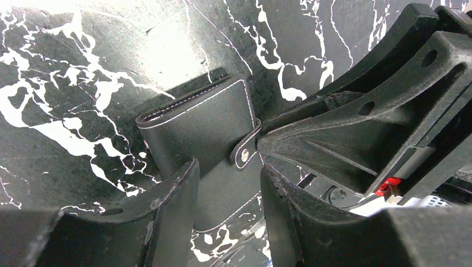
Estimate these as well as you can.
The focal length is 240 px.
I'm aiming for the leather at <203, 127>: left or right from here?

Left.

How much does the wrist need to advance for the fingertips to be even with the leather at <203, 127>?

Roughly 1.7cm.

